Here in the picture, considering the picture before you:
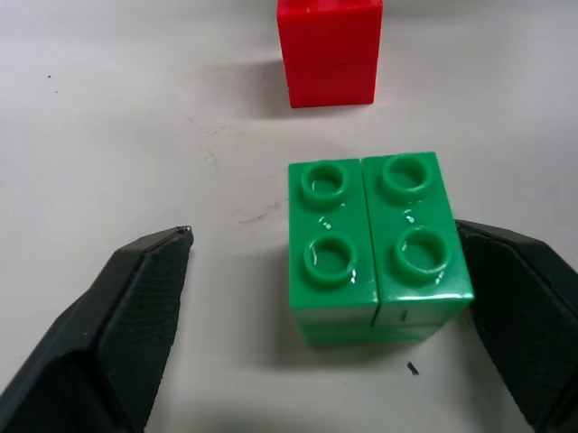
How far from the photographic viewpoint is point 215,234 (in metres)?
0.114

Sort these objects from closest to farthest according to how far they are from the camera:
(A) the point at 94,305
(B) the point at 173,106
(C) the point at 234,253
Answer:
1. (A) the point at 94,305
2. (C) the point at 234,253
3. (B) the point at 173,106

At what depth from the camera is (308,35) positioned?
0.108 meters

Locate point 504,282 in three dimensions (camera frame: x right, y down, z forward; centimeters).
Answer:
(4.6, 1.4, 7.6)

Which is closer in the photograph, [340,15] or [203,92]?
[340,15]

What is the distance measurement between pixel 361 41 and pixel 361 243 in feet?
0.227

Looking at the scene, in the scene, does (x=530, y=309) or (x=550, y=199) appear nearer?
(x=530, y=309)

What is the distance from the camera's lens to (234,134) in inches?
5.26

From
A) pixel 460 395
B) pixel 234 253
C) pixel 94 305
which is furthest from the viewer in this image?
pixel 234 253

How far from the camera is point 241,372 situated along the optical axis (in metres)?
0.091

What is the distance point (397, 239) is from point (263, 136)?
2.96 inches

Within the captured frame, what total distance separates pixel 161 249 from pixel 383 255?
0.160 ft

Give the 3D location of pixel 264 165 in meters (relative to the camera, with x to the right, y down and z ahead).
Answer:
(-0.009, -0.018, 0.125)

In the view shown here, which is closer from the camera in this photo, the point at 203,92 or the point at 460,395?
the point at 460,395

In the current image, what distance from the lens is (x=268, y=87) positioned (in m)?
0.142

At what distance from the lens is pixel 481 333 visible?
8.2cm

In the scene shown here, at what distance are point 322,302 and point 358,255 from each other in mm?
12

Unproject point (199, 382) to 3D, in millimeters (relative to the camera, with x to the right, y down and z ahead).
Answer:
(-23, 43, 92)

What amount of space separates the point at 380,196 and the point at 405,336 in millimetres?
35

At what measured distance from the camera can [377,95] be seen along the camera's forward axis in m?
0.133

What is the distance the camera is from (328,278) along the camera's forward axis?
0.223 ft

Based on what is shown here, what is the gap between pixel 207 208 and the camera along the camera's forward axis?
119 mm
